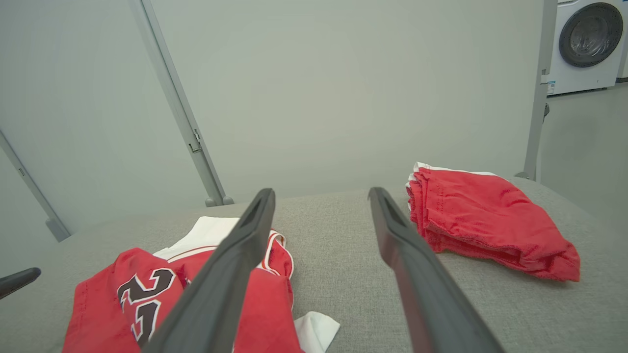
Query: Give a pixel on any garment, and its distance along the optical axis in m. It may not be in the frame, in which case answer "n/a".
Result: [122, 294], 0.24m
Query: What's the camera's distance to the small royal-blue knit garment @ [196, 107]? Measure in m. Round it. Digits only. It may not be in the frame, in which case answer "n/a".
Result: n/a
